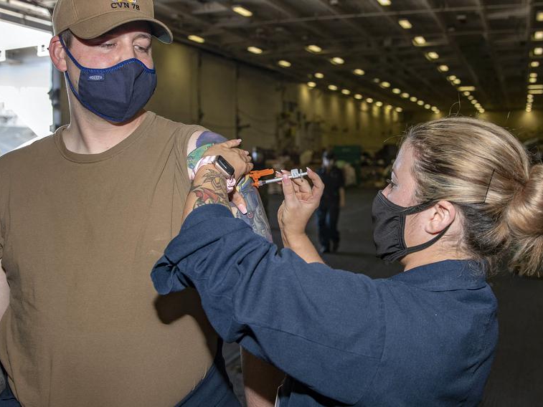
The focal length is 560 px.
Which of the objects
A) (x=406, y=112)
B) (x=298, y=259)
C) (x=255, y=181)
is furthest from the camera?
(x=406, y=112)

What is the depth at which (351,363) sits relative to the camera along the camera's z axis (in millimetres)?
1071

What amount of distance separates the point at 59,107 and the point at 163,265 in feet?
37.2

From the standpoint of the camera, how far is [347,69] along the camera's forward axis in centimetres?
2423

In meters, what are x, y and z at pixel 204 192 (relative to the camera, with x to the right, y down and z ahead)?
(-0.14, -0.02, 1.17)

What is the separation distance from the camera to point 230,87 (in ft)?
70.2

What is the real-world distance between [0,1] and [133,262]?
24.6 ft

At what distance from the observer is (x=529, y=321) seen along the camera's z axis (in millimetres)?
5737

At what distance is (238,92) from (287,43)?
379 centimetres

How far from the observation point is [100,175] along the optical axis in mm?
1611

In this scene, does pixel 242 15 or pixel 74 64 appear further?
pixel 242 15

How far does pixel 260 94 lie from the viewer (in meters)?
23.8

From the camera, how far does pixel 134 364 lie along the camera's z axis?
1510 millimetres

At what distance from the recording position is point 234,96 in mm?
21736

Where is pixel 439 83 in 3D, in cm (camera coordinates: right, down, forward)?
(891, -638, 2947)

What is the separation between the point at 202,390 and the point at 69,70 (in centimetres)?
105

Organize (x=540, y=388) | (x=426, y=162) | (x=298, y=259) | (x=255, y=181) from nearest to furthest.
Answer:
1. (x=298, y=259)
2. (x=426, y=162)
3. (x=255, y=181)
4. (x=540, y=388)

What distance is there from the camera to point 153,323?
1524 millimetres

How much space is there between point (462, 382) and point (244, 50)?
1971cm

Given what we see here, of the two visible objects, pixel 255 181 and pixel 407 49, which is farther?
pixel 407 49

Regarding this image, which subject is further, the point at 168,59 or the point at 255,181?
the point at 168,59

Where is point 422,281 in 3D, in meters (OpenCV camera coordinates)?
(0.35, 0.18, 1.28)

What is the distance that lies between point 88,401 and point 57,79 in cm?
1077
